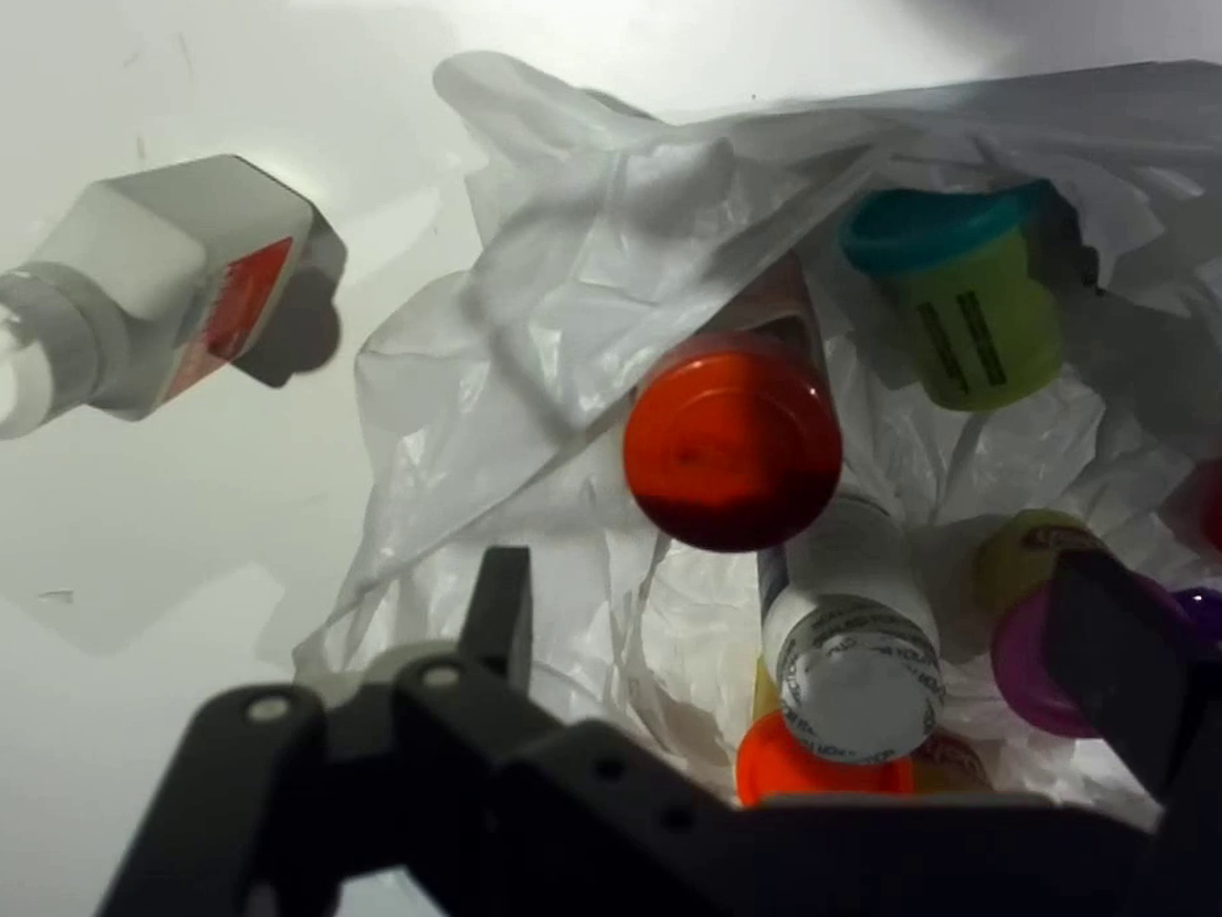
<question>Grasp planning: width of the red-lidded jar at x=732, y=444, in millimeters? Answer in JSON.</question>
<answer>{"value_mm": 40}</answer>
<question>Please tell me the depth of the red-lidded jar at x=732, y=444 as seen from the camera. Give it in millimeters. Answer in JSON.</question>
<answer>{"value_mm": 189}</answer>
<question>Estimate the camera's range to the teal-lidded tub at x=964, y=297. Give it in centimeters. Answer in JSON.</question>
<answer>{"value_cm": 23.9}</answer>
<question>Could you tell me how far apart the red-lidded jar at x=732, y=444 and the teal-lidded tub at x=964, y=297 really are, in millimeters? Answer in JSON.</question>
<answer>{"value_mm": 89}</answer>
